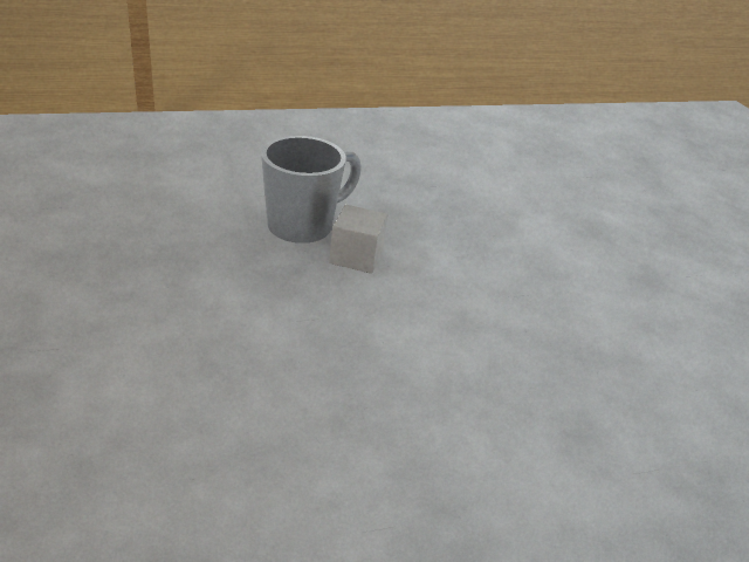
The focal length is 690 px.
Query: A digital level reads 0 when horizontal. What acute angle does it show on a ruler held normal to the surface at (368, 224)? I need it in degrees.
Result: 90°.
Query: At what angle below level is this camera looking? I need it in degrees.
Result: 37°.
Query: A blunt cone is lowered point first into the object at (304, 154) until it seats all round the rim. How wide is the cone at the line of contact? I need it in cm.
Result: 6.4 centimetres.
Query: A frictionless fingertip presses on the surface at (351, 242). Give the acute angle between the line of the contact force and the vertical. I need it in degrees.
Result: 90°.
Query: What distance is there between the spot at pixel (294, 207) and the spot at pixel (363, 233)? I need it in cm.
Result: 6.7 centimetres.
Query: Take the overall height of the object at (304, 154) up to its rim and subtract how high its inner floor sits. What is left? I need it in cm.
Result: 6.8 centimetres.
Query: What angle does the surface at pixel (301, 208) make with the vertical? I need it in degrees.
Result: 6°.
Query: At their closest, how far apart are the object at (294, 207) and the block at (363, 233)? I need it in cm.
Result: 1.0 centimetres.
